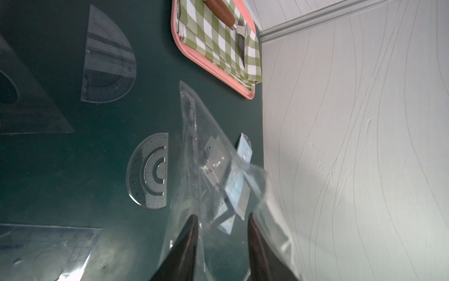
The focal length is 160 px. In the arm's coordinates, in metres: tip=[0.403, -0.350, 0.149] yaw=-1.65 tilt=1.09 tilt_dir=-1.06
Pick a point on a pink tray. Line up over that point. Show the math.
Pink tray: at (198, 59)
Where the gripper would land: (114, 189)
Gap right in the picture ~ 0.122 m
Gap up in the picture ~ 0.182 m
Picture right, in the arm's axes = (cos(yaw), sin(yaw)) = (cos(-1.65), sin(-1.65)) = (-0.079, -0.997)
Picture up, in the arm's axes = (-sin(yaw), cos(yaw)) = (0.997, -0.079)
Move = gap right * picture right + gap up * picture up = 0.122 * (-0.079, -0.997) + 0.182 * (0.997, -0.079) = (0.172, -0.136) m
New position = tip + move = (0.403, -0.350) + (0.172, -0.136) = (0.575, -0.486) m
Length of the move = sqrt(0.172**2 + (-0.136)**2) = 0.219 m
Lined up to begin with (within 0.02 m)? 0.219 >= 0.02, so no
